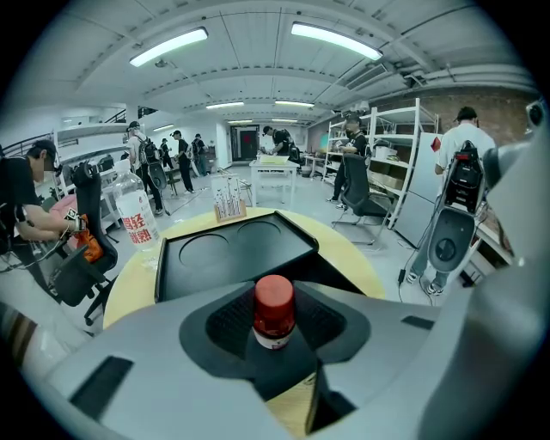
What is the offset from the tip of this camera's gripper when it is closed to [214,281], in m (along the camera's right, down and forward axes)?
(-0.085, 0.026, 0.038)

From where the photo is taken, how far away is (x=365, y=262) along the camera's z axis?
264mm

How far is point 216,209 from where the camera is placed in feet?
1.26

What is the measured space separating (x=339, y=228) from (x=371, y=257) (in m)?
0.59

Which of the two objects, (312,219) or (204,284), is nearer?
(204,284)

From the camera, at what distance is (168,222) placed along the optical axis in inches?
67.71

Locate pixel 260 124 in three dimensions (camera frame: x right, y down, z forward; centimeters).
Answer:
(-58.0, -396.7, 465.9)

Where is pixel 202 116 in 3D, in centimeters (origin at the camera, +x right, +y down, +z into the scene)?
(-285.6, -407.9, 392.0)

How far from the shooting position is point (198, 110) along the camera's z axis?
11.239ft

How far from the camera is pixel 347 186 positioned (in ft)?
4.92

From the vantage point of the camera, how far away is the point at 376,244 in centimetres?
138.0

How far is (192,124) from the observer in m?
3.99

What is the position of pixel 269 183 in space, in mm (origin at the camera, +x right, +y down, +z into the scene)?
(-68, -457, 1603)

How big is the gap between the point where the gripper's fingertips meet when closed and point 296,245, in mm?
111

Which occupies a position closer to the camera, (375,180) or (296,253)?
(296,253)

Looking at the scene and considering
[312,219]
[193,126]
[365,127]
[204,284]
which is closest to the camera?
[204,284]

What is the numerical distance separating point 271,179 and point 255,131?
14.676 feet

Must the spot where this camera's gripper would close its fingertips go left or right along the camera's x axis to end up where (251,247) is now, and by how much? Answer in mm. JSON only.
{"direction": "left", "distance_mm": 47}

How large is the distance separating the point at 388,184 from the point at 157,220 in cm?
382.1

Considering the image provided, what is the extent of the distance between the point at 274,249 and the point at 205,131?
6.02 m

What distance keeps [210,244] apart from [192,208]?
2.43 metres

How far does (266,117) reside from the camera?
14.997 feet

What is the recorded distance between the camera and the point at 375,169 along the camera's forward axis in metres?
2.47

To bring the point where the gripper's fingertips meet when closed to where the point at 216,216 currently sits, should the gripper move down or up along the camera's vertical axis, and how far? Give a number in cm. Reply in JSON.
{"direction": "up", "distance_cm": 6.1}

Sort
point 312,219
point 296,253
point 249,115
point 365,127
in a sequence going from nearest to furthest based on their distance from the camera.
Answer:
point 296,253 → point 312,219 → point 365,127 → point 249,115

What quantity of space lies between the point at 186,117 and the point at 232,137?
2.10 meters

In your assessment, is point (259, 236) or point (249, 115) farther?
point (249, 115)
